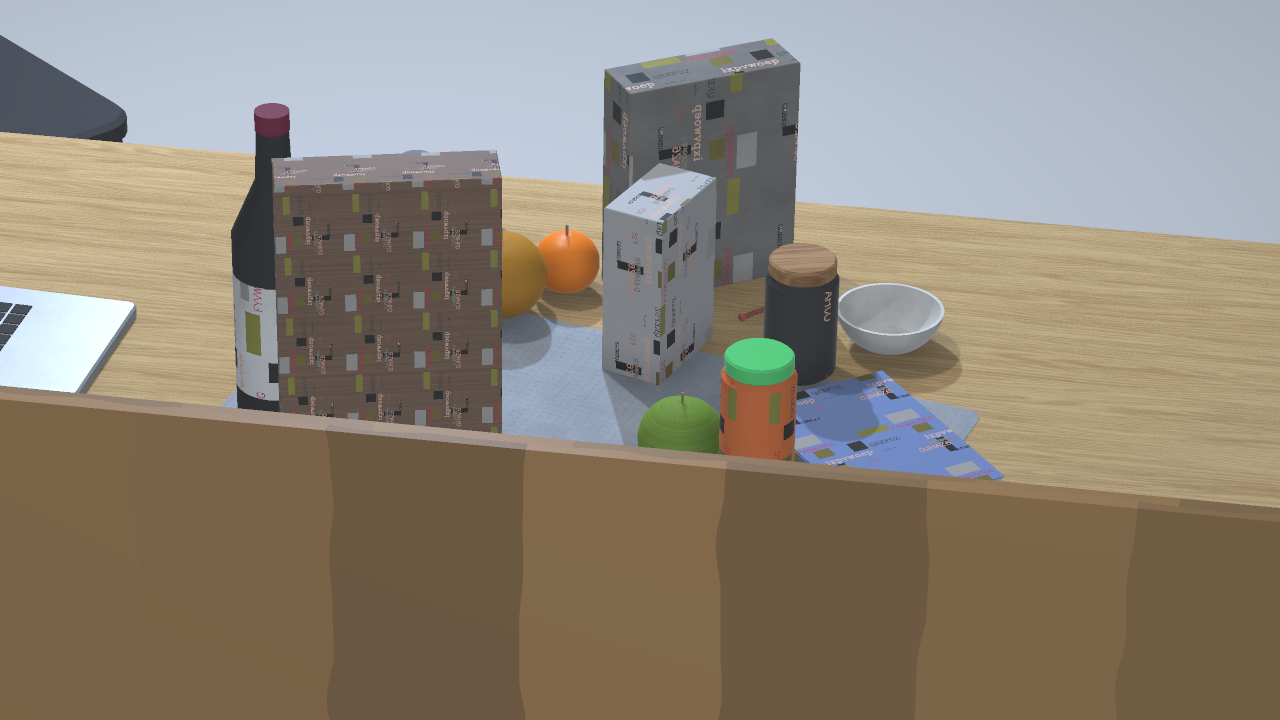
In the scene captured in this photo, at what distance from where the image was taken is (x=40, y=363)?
12.210 ft

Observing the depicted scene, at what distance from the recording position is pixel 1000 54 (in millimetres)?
5840

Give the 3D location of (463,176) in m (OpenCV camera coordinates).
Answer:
(-0.145, -0.151, 3.420)

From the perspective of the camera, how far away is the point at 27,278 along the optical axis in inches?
152.90

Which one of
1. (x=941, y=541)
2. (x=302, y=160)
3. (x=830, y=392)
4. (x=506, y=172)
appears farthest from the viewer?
(x=506, y=172)

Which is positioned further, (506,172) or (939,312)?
(506,172)

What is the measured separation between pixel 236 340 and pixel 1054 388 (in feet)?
2.405

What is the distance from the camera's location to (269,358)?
3.594 meters

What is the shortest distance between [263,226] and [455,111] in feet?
6.981

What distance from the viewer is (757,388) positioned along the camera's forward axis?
3459mm

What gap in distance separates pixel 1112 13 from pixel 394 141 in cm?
109.7

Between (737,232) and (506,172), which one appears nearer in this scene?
(737,232)

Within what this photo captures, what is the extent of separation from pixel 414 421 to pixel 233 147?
2.084 metres

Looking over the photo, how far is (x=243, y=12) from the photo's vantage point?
5920 mm

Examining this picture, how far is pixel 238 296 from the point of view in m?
3.583

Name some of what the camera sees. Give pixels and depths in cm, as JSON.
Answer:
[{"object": "bowl", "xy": [889, 317], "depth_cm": 382.6}]

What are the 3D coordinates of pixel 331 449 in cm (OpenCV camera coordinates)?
(-23.3, 6.8, 315.1)

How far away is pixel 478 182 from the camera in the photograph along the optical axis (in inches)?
134.59
